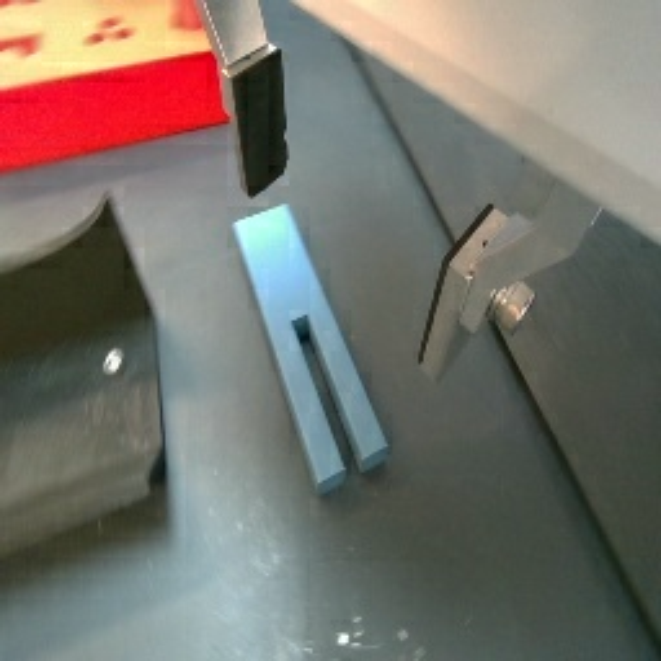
Query: What's the distance to pixel (378,577) from the camera position?
Result: About 19.3 centimetres.
Query: pixel (422,569) further than 10 centimetres from cam
Result: Yes.
Query: the depth at pixel (592,406)?
Result: About 20.7 centimetres.
Query: Give the depth of pixel (285,21) relative to the camera.
Result: About 44.0 centimetres.
Query: Estimate the real-world distance between pixel (378,577) and pixel (422,569).
Result: About 2.2 centimetres.
Query: Could you figure out which of pixel (478,60) and pixel (83,32) is farther away?
Result: Pixel (83,32).
